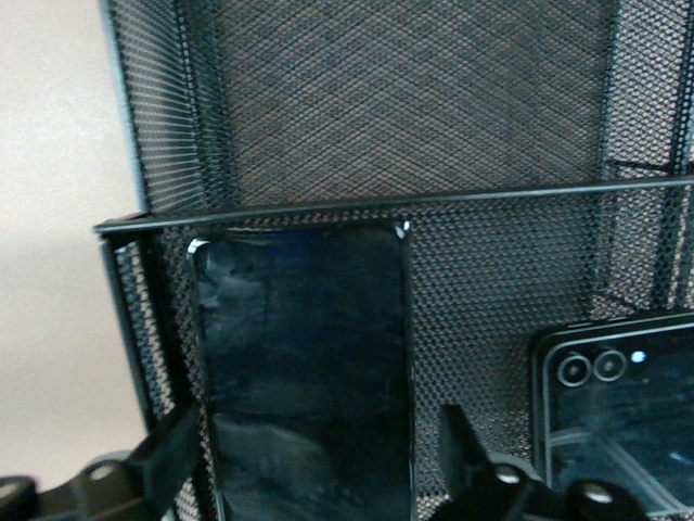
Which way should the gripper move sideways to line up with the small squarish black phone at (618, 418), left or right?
right
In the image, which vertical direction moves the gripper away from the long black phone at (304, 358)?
down
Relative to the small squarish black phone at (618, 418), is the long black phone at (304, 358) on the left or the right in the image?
left
